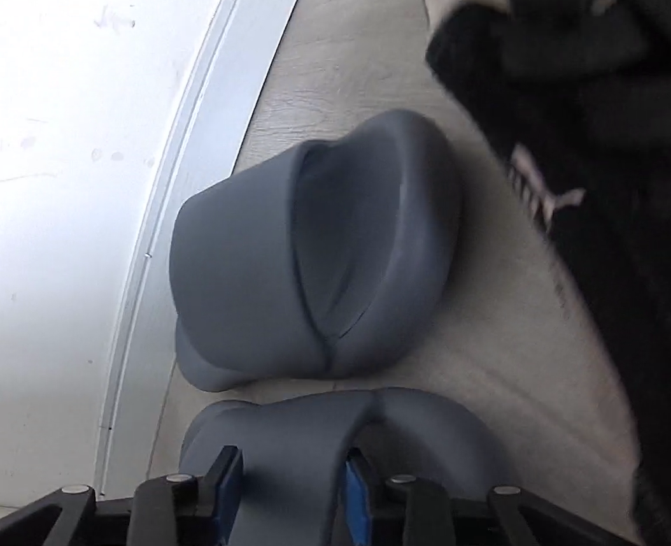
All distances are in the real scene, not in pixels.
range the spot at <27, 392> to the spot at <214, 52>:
14.1 inches
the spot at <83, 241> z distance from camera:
14.4 inches
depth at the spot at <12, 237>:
13.2 inches
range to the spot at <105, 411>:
16.3 inches
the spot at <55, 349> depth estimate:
14.9 inches
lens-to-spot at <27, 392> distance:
14.7 inches
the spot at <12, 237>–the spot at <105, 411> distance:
7.7 inches
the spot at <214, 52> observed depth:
14.4 inches
